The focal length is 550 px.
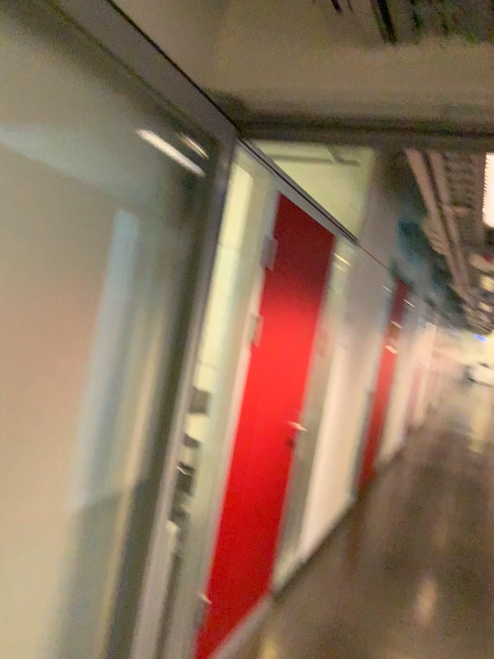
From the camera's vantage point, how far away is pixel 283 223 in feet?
8.11

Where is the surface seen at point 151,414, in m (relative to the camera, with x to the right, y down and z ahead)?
(-0.25, 0.24, 1.45)

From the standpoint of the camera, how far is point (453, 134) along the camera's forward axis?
135 centimetres

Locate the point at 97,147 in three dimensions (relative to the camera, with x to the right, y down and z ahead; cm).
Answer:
(-32, -38, 118)

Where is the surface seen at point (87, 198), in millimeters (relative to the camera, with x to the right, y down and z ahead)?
(-347, -272, 1198)

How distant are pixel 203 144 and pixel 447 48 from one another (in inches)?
24.1

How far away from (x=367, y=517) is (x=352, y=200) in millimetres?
2613

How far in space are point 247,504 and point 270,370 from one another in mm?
675

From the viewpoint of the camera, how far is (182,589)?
7.26ft

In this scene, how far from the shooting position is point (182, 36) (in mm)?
1411

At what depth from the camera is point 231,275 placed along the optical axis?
2061 millimetres

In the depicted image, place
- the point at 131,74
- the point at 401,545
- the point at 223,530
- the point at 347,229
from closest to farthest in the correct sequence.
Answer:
the point at 131,74
the point at 223,530
the point at 347,229
the point at 401,545

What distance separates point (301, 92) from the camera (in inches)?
54.3

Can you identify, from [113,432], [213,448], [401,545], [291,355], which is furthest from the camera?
[401,545]

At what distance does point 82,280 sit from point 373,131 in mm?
807

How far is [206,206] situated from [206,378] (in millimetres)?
831

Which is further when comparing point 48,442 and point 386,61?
point 386,61

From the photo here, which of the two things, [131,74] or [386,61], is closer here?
[131,74]

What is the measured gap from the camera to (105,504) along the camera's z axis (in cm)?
151

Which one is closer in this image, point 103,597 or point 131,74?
point 131,74

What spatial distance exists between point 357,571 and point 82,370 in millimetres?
2961

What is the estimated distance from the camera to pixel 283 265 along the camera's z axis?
2539 millimetres

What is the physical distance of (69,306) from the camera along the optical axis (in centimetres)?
117
